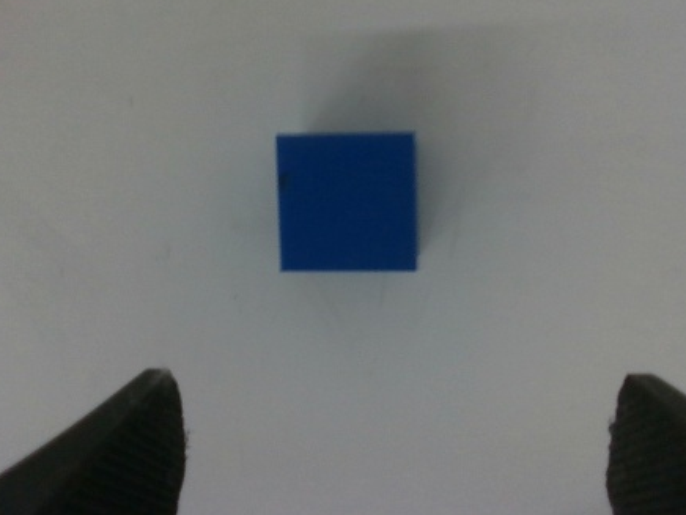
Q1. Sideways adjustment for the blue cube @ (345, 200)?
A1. left: 0.01 m

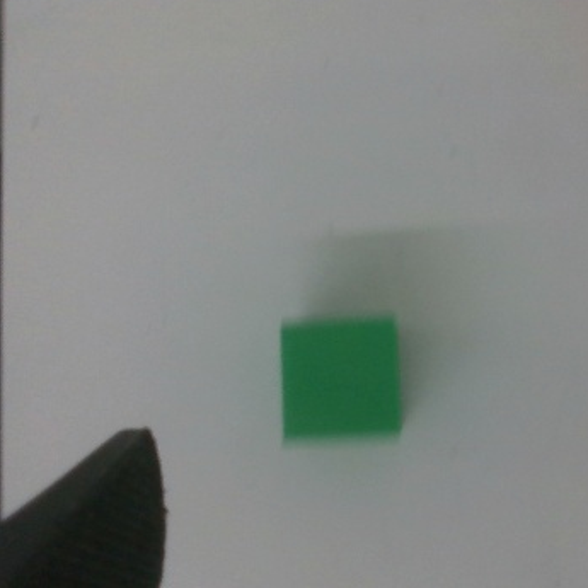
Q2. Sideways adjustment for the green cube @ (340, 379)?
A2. left: 0.02 m

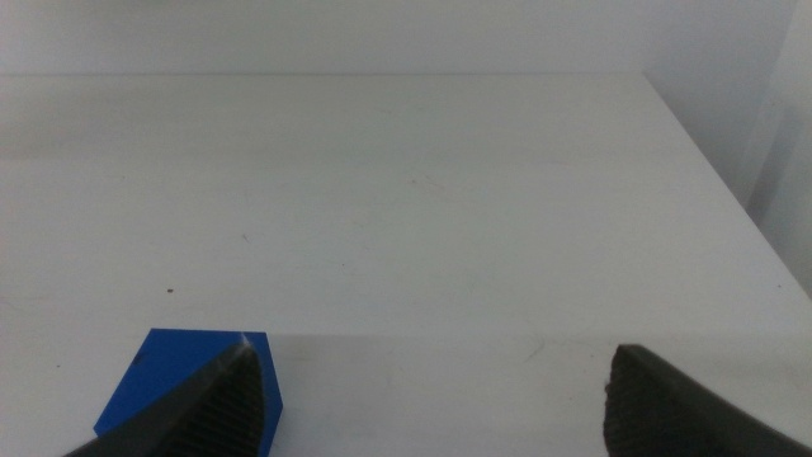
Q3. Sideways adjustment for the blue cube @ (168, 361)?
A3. left: 0.11 m

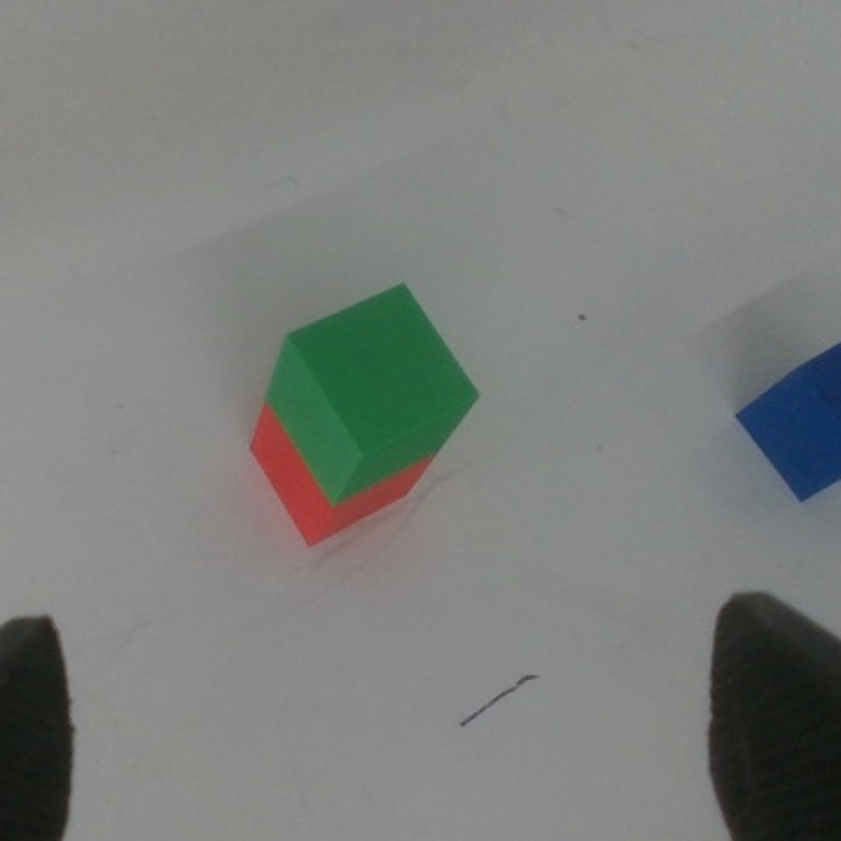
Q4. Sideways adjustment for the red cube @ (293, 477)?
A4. left: 0.03 m

